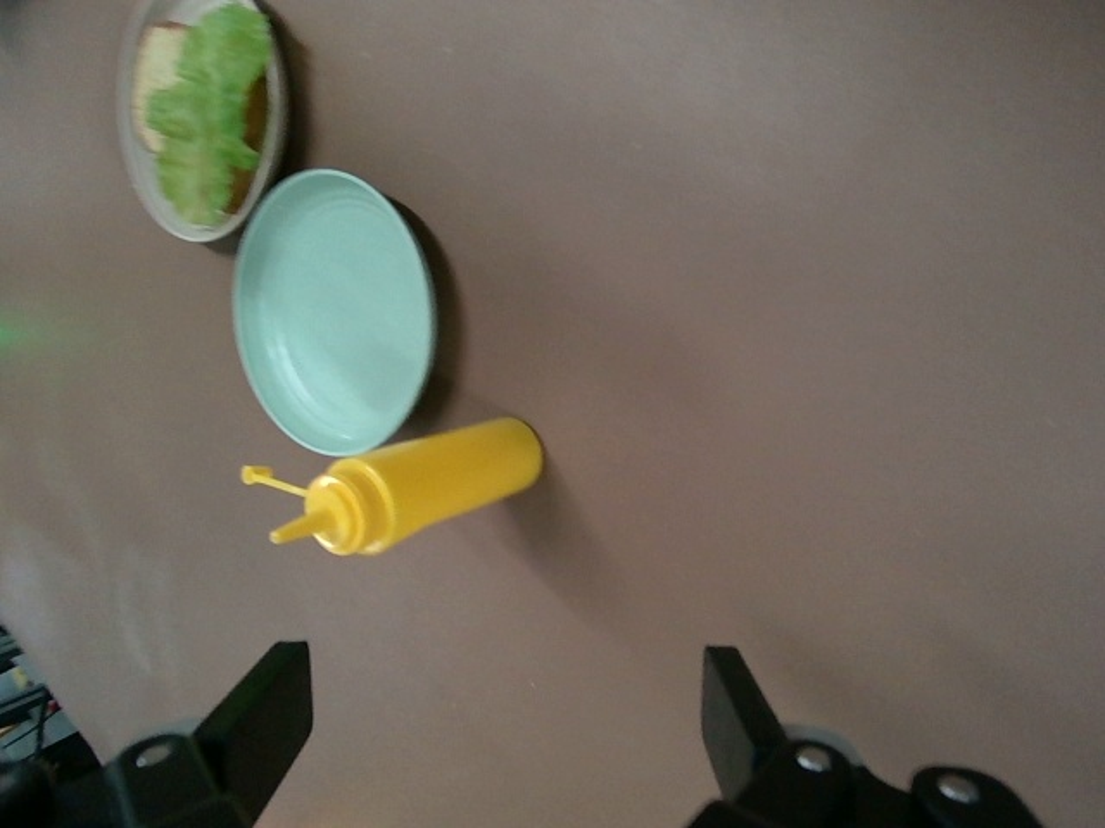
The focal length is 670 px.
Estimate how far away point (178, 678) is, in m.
0.69
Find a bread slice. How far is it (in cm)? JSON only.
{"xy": [163, 42], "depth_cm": 51.3}
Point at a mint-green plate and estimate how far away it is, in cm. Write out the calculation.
Pixel: (332, 276)
Endpoints: (334, 171), (334, 454)
Size in the image = 454 - 171 = 283 px
True size ≈ 19.5 cm
Distance = focal length · true size / size in the image = 670 · 19.5 / 283 = 46.2 cm
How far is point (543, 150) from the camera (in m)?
0.39
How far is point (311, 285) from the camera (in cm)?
49.8
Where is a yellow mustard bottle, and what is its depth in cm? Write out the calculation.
Pixel: (373, 499)
Endpoints: (388, 445), (405, 536)
Size in the image = √((405 - 388)² + (536 - 445)²) = 93 px
True size ≈ 4.5 cm
Distance = focal length · true size / size in the image = 670 · 4.5 / 93 = 32.4 cm
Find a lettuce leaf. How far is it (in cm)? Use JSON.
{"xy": [197, 112], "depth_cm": 48.1}
